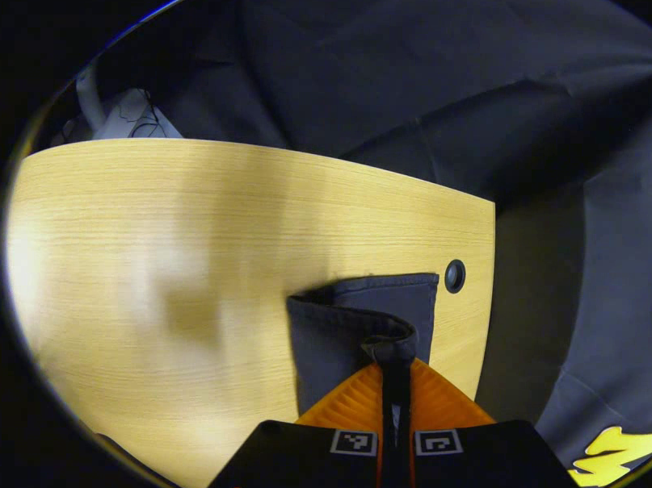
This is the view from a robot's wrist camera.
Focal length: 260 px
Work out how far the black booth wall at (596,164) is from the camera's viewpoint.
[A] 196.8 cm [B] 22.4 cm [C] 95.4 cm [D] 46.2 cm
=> [B] 22.4 cm
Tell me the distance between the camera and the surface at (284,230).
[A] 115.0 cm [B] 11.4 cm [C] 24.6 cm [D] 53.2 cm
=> [C] 24.6 cm
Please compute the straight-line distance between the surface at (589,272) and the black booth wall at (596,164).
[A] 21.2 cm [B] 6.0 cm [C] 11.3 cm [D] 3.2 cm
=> [A] 21.2 cm
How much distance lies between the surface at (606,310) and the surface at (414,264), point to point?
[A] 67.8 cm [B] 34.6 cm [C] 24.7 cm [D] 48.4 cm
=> [B] 34.6 cm
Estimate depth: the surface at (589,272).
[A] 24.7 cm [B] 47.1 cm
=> [A] 24.7 cm
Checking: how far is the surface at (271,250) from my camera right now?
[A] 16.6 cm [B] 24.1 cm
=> [B] 24.1 cm
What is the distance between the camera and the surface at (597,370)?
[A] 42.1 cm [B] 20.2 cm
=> [B] 20.2 cm
